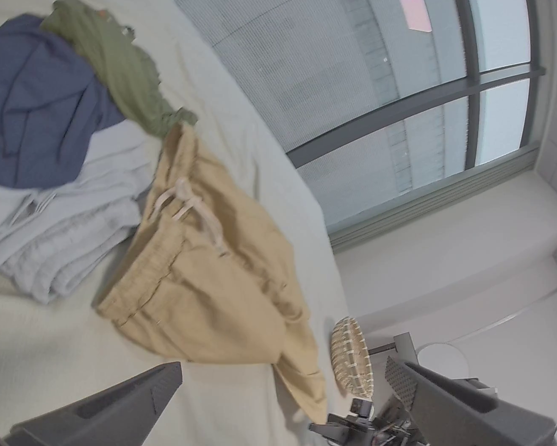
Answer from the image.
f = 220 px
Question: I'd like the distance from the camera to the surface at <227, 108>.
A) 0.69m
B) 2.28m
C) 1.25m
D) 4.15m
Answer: A

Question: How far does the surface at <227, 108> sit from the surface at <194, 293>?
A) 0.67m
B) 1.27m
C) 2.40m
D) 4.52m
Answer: A

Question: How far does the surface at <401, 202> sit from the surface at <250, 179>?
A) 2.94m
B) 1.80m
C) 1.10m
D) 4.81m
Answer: B

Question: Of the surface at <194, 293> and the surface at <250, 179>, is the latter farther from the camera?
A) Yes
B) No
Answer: A

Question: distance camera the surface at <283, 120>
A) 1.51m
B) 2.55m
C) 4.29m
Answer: A

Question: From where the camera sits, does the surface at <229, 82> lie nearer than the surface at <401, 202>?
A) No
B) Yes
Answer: B

